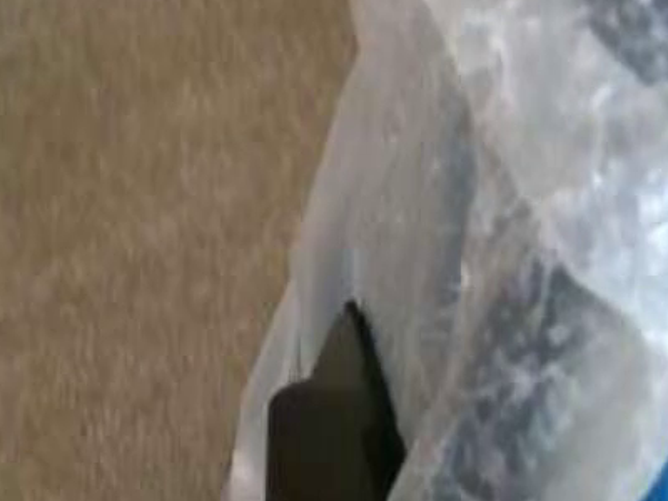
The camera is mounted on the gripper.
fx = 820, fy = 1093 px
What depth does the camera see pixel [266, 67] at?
Approx. 42.5 cm
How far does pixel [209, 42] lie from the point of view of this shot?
Approx. 42.0 cm
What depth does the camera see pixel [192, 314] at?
Approx. 36.9 cm
